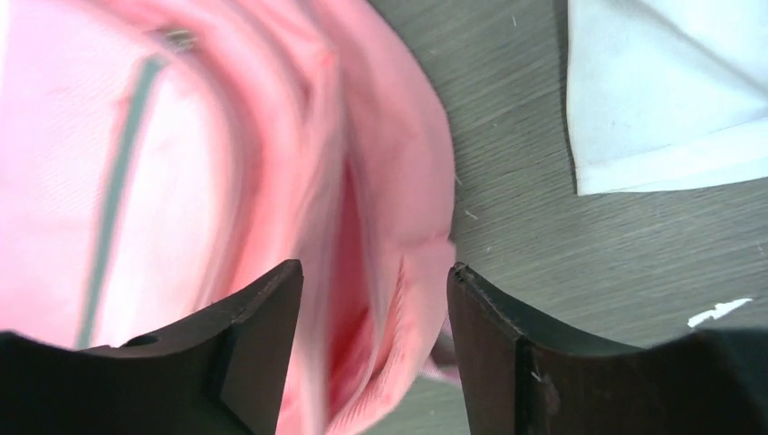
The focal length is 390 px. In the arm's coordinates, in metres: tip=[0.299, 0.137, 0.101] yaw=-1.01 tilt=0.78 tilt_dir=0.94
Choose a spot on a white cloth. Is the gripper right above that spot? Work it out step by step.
White cloth: pixel (661, 91)
Where the gripper would land: (401, 247)
Gap right in the image ≈ 0.111 m
Gap up in the image ≈ 0.071 m
Image right, in the arm's axes = (cos(yaw), sin(yaw)) = (cos(-1.01), sin(-1.01)) = (0.532, -0.847)
Image up, in the arm's axes = (-sin(yaw), cos(yaw)) = (0.847, 0.532)
Move = gap right × image right + gap up × image up = 0.111 × (0.532, -0.847) + 0.071 × (0.847, 0.532) = (0.119, -0.056) m
Target = tip + move = (0.299, 0.137) + (0.119, -0.056) = (0.418, 0.081) m
Length of the move = √(0.119² + (-0.056)²) = 0.132 m
Lined up (within 0.02 m)? 0.132 ≥ 0.02, so no
